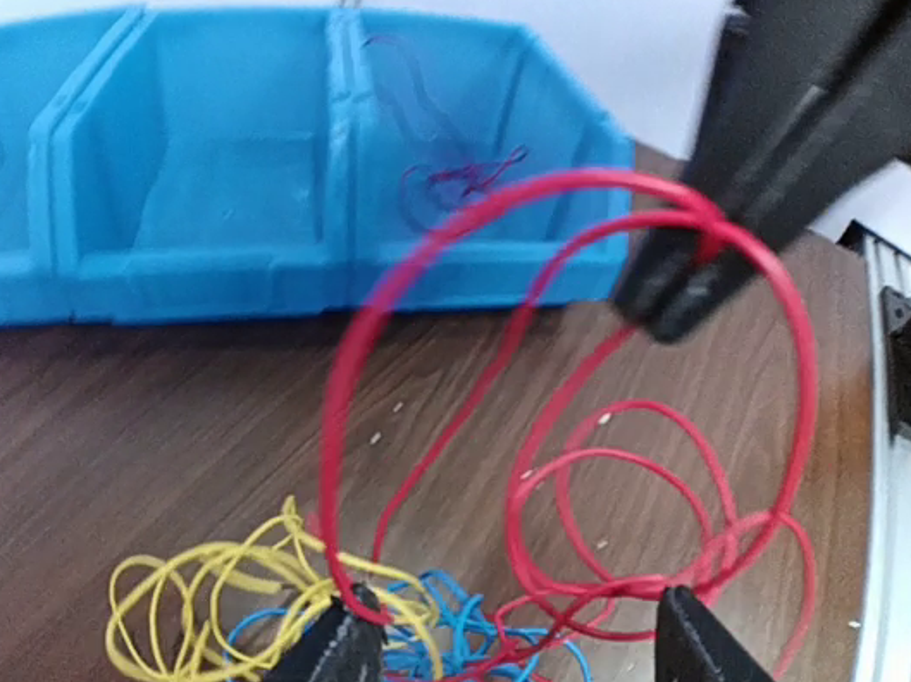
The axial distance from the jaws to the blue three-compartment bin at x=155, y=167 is 12.3in.
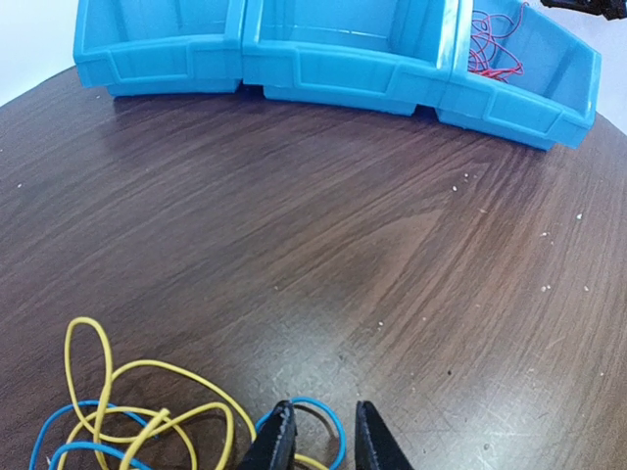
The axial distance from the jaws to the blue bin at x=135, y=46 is 7.0in.
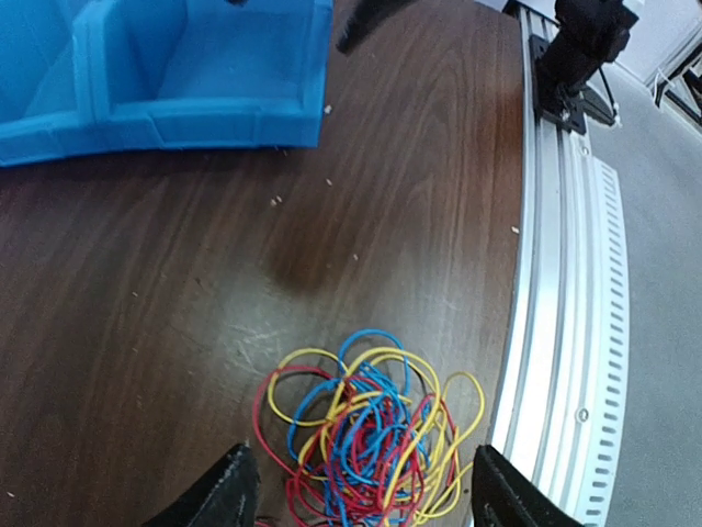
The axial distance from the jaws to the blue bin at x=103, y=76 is 5.4in.
